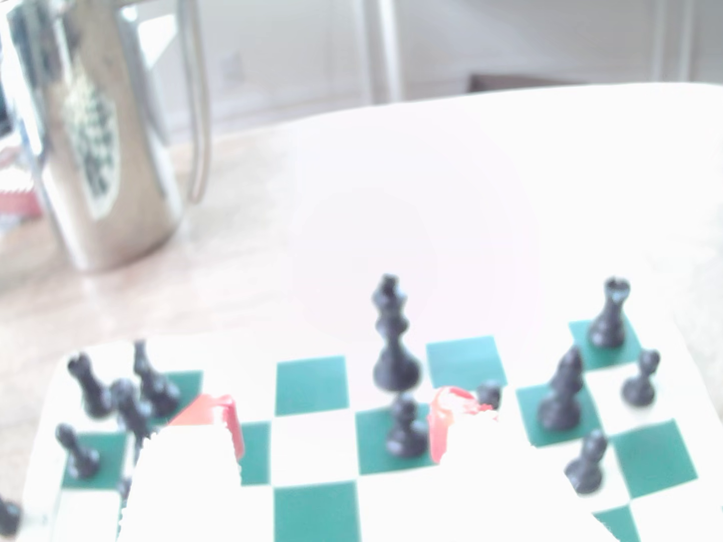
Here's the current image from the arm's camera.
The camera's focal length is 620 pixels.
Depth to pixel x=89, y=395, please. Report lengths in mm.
Approximately 285 mm.
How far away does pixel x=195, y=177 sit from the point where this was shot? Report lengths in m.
Approximately 0.400 m.
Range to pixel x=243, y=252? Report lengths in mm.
Approximately 392 mm.
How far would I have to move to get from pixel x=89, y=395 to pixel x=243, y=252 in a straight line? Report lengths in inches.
Approximately 5.7 in.
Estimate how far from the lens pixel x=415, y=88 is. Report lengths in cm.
Approximately 190.1 cm.
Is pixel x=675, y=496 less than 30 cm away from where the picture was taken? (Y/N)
Y.
